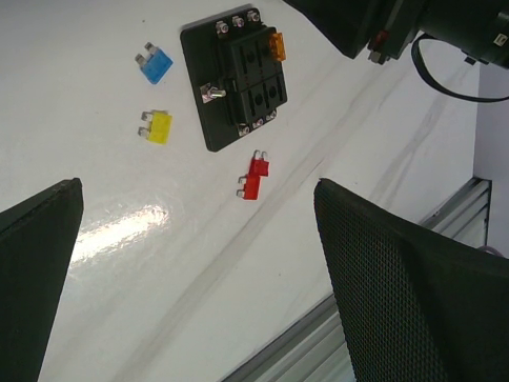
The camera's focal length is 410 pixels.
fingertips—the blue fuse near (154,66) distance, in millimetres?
Approximately 117 millimeters.
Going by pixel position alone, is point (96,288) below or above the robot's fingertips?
Below.
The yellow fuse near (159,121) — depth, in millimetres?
Approximately 256 millimeters.
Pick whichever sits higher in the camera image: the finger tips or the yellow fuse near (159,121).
The yellow fuse near (159,121).
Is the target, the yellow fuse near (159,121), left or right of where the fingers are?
Left.
